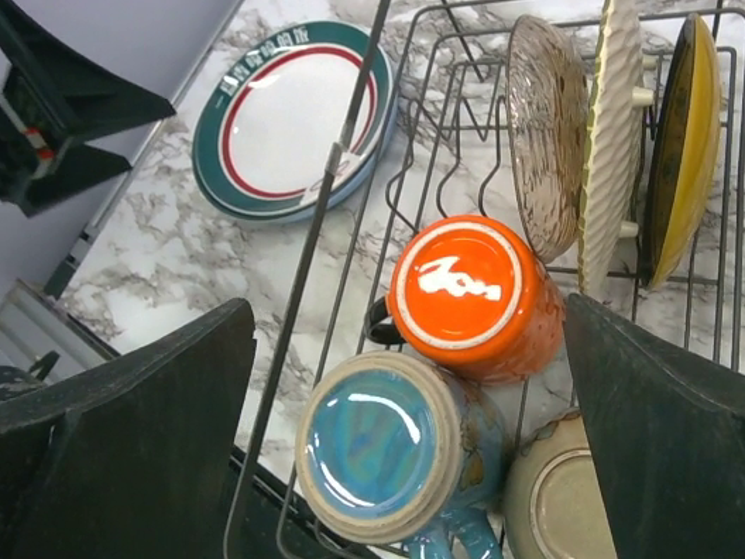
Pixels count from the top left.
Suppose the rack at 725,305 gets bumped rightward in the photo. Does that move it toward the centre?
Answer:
No
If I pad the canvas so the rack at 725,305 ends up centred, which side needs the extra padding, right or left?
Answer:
Right
